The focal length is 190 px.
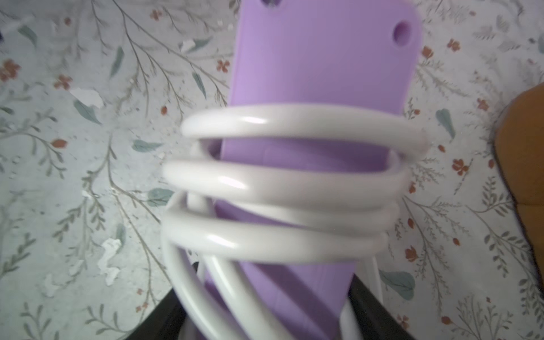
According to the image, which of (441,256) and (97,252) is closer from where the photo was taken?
(97,252)

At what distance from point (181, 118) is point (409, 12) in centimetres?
16.9

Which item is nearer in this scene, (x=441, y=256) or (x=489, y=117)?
(x=441, y=256)

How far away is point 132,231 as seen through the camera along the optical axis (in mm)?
148

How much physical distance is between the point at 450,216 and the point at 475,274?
0.049 m

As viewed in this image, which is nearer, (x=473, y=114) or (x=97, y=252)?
(x=97, y=252)

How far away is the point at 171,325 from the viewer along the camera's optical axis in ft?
0.205

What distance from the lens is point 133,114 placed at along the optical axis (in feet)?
0.554

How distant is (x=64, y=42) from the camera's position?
0.178 m

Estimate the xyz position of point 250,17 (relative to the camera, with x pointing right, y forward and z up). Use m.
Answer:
(-0.005, 0.053, 0.038)

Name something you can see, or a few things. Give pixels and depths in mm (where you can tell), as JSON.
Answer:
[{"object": "cord", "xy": [279, 183]}, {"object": "power strip", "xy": [318, 68], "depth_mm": 54}]

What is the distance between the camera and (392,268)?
0.532ft

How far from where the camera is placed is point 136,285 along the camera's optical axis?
140mm

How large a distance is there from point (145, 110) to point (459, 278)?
12.24 inches

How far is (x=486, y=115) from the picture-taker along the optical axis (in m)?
0.209

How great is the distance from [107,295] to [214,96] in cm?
16.9

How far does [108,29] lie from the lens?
0.608 feet

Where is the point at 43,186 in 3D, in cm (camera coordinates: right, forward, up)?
(-17.7, 14.9, -1.4)
